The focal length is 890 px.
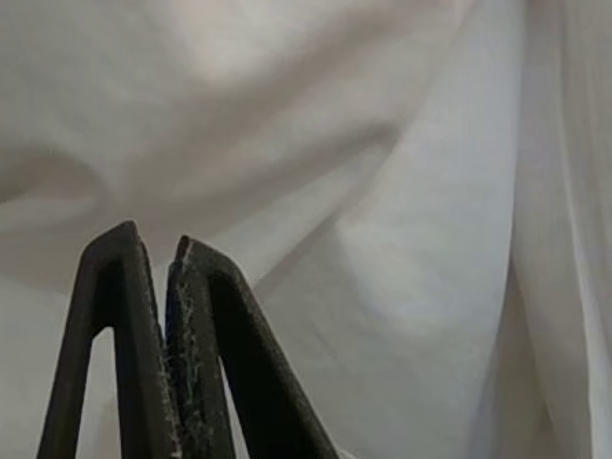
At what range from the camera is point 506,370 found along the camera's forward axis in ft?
0.905

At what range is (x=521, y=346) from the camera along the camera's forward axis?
277 millimetres

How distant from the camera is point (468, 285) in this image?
28.0 cm

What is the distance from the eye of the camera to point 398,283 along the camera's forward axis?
27.8cm

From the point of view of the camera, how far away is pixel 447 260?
0.279 m

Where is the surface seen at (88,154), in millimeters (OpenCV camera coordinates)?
(-38, -13, 155)

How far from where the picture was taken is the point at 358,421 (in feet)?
0.886

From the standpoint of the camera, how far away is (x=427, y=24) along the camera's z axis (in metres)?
0.185

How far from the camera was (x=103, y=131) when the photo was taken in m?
0.154

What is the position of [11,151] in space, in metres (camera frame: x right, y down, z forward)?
(-0.054, -0.015, 0.160)

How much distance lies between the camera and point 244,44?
0.153 m
